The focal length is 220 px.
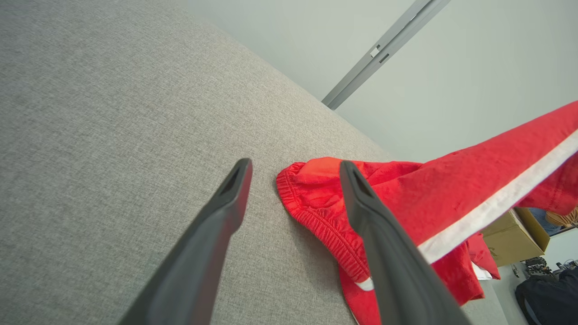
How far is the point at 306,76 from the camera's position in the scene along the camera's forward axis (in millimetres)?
660

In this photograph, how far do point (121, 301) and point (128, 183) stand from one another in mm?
74

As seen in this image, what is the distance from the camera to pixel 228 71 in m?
0.295

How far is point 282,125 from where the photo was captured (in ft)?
0.972

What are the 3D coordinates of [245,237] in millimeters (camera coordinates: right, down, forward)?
(-35, 68, 183)

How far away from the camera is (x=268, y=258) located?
0.185 meters

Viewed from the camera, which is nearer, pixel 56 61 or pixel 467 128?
pixel 56 61

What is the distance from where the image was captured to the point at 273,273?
18.2 cm

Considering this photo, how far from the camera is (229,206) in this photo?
3.18 inches

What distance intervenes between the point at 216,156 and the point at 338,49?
533 millimetres

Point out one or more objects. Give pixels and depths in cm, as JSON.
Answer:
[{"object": "elastic waistband", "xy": [315, 212], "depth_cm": 20.6}]

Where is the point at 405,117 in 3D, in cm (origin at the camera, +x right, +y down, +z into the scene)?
(40.3, -13.2, 74.6)

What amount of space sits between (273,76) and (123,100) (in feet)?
0.802

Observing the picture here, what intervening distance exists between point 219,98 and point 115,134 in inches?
4.49

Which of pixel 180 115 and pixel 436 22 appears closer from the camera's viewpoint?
pixel 180 115

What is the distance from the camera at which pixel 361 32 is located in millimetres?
568

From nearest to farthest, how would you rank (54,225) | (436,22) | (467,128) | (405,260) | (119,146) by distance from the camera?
(405,260)
(54,225)
(119,146)
(436,22)
(467,128)

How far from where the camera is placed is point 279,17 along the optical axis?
21.35 inches
